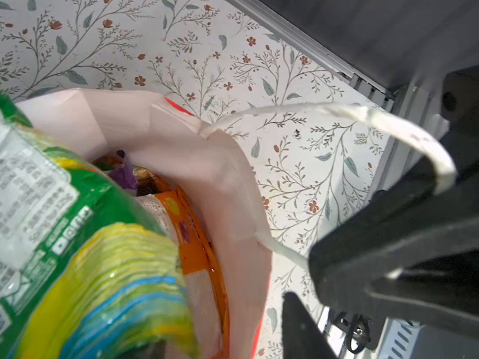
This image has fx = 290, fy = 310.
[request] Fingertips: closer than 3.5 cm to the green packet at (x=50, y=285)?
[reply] no
